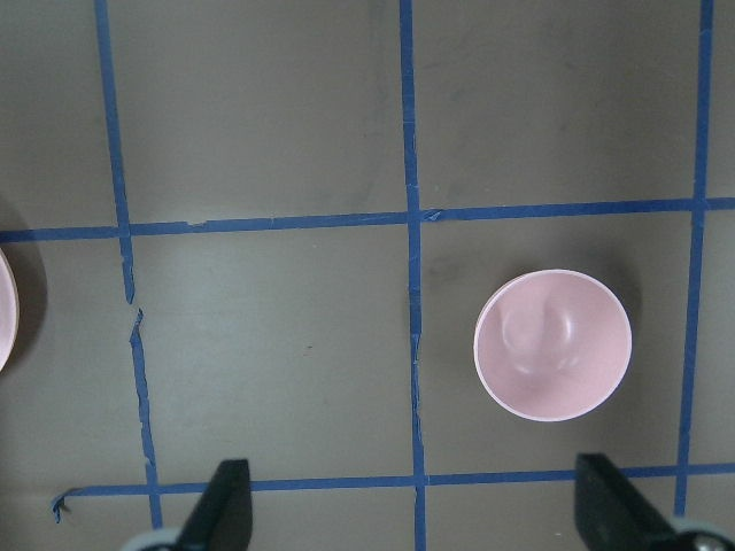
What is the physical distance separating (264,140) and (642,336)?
36.0 cm

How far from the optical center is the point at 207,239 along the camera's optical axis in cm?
44.8

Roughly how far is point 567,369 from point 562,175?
16.1 centimetres

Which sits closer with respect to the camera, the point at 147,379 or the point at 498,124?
the point at 498,124

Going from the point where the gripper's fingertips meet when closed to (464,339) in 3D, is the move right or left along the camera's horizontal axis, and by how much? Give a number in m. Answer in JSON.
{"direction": "right", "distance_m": 0.070}

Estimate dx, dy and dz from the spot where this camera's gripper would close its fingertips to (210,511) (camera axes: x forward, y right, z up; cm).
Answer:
(-4.3, -4.7, 0.6)

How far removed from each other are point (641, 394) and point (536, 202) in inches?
7.65

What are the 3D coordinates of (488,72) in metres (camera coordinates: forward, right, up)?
(0.423, 0.095, 0.162)

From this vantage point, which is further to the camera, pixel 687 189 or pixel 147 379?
pixel 147 379

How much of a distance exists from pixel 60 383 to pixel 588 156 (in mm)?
492

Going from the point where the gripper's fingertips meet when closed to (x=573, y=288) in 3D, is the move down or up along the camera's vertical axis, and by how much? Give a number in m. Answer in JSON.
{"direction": "up", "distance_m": 0.049}

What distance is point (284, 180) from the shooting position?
439mm

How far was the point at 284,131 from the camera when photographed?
43.2cm

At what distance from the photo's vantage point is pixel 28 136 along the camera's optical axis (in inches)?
17.15

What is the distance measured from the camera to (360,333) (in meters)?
0.460

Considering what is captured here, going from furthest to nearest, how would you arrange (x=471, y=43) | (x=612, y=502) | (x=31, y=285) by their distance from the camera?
(x=31, y=285), (x=471, y=43), (x=612, y=502)

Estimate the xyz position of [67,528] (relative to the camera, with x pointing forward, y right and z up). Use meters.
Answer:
(0.495, -0.282, -0.235)

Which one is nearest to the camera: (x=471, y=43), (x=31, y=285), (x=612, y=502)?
(x=612, y=502)

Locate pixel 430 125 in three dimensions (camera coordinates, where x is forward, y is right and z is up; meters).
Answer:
(0.430, 0.049, 0.123)

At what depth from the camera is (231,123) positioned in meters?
0.432

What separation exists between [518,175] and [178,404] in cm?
35.3

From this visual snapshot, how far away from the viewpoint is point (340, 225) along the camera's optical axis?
0.444 meters

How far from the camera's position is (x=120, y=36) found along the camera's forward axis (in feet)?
1.384

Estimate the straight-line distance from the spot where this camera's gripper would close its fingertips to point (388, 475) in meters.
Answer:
0.344

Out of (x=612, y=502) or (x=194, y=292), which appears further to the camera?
(x=194, y=292)

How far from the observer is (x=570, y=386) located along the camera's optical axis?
435mm

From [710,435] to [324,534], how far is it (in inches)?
14.12
